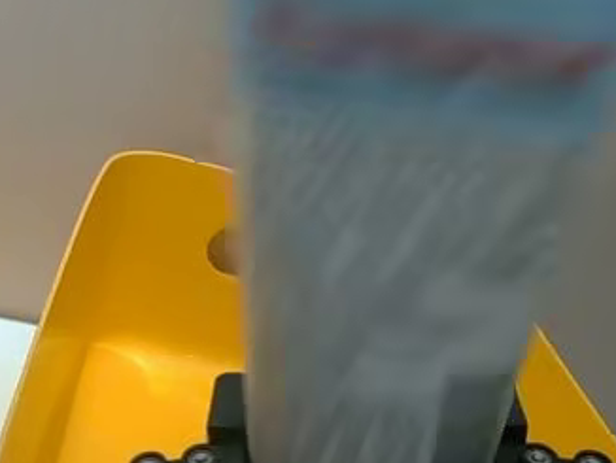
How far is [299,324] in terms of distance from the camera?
135 millimetres

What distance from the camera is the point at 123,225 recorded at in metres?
0.378

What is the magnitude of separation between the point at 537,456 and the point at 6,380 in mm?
297

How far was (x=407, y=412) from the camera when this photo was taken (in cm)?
13.6

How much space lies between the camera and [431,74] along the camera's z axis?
0.108m

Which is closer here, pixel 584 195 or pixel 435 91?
pixel 435 91

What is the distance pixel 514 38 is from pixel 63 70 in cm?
29.4

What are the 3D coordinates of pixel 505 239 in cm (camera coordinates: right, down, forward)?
(3.2, 0.1, 12.2)

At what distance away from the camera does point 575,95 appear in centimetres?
11.1

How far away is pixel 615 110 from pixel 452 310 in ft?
1.042

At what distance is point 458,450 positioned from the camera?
0.139 meters

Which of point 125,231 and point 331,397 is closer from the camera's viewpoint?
point 331,397

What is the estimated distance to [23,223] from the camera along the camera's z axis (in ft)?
1.274

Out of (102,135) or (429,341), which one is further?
(102,135)

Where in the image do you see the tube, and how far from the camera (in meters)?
(414,195), 0.118 meters

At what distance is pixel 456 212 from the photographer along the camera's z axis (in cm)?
11.8

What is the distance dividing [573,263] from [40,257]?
0.306m

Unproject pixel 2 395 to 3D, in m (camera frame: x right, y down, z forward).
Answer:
(-0.148, 0.080, 0.358)
